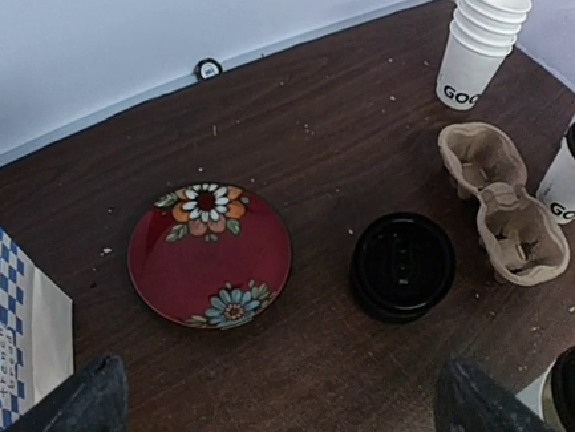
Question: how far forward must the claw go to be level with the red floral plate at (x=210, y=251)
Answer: 0.284 meters

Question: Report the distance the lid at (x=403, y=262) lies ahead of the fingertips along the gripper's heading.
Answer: 0.237 meters

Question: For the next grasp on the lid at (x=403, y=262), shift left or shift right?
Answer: right

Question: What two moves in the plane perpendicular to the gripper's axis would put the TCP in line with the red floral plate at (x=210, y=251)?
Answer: 0.069 meters to the left and 0.176 meters down

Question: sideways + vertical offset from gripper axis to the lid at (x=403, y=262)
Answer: 0.106 meters to the right and 0.153 meters down

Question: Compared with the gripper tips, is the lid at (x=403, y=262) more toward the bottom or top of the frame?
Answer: top

